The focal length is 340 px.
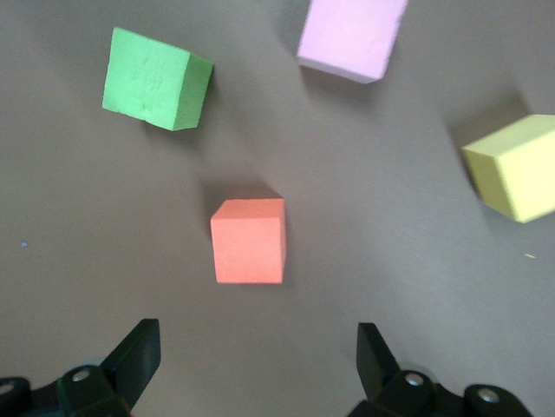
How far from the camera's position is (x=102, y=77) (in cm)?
31.4

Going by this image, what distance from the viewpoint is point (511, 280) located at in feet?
1.13

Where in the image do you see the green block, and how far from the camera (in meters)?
(155, 77), 0.253 meters

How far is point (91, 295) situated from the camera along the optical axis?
39.0 centimetres

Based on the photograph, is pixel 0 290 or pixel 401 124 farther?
pixel 0 290

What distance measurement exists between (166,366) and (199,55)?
356 mm

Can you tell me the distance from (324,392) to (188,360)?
0.17 m

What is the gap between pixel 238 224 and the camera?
0.28 meters

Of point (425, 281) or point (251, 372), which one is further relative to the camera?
point (251, 372)

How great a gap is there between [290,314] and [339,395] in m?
0.13

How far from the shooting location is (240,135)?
321 millimetres

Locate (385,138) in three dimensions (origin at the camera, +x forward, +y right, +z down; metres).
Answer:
(0.311, 0.098, -0.068)

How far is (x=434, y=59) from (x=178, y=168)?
0.26m

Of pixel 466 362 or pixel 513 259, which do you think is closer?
pixel 513 259

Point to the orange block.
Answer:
(250, 240)

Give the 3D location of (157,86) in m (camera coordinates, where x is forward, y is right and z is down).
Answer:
(0.255, -0.094, -0.096)

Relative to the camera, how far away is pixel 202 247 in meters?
0.36

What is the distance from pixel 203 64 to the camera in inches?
11.05

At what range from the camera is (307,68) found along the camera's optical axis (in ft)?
0.98
